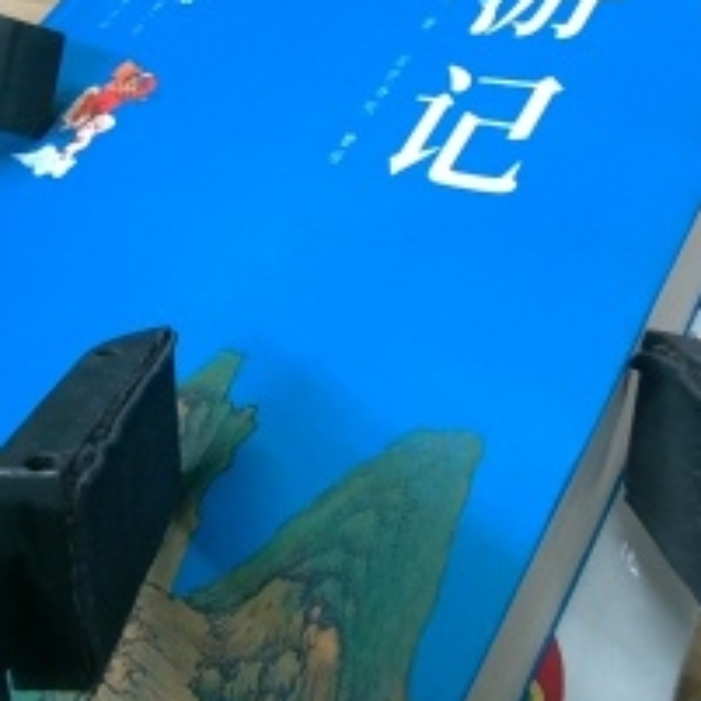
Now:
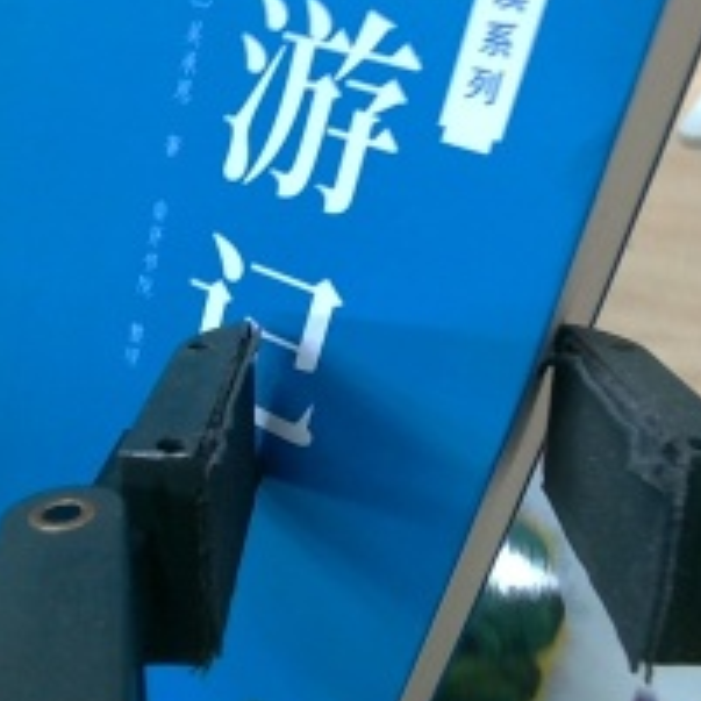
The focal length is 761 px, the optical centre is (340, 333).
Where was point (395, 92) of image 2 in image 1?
moved
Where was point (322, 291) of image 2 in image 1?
moved
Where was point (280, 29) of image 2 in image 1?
moved
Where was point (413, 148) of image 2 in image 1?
moved
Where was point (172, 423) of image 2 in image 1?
on the gripper
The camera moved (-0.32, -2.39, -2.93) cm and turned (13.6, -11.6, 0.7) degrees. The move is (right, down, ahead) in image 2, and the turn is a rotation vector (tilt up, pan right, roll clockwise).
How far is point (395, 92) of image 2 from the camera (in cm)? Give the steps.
Match in image 1: it moved, so can't triangulate
Estimated depth ~ 8.7 cm
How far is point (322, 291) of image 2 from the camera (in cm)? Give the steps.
Match in image 1: it moved, so can't triangulate
Estimated depth ~ 9.4 cm
